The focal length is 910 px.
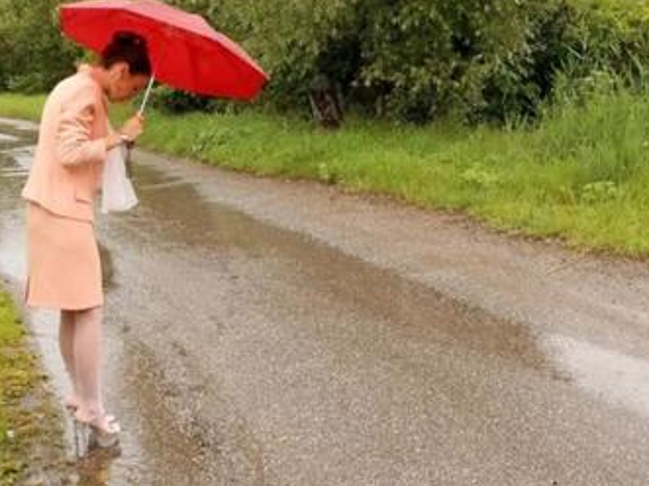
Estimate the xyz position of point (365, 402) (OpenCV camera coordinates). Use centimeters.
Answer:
(23, 88, 508)

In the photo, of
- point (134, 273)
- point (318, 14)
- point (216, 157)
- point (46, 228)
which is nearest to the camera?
point (46, 228)

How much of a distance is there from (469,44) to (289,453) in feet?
32.0

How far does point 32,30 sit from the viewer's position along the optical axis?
126 feet

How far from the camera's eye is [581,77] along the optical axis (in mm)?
13349

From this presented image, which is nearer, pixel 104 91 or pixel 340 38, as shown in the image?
pixel 104 91

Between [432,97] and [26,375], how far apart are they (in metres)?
9.35

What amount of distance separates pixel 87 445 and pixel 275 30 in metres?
9.60

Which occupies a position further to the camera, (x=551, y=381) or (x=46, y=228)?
(x=551, y=381)

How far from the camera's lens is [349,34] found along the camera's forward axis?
13725 mm

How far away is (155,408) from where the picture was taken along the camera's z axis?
5025mm

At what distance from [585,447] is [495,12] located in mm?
8958

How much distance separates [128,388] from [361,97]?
1074cm

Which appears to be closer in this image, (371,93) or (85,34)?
(85,34)

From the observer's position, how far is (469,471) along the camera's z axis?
14.1ft

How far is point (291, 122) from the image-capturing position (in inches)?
626

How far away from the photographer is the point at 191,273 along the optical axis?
792 cm

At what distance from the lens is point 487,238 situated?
894 centimetres

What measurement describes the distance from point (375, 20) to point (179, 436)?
943cm

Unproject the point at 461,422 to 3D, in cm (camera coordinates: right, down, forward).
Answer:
(71, 94, 482)

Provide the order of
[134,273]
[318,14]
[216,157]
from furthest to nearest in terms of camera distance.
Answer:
1. [216,157]
2. [318,14]
3. [134,273]

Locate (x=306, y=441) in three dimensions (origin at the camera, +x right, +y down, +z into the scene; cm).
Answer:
(-9, 99, 458)

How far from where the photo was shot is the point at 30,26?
38.3 metres
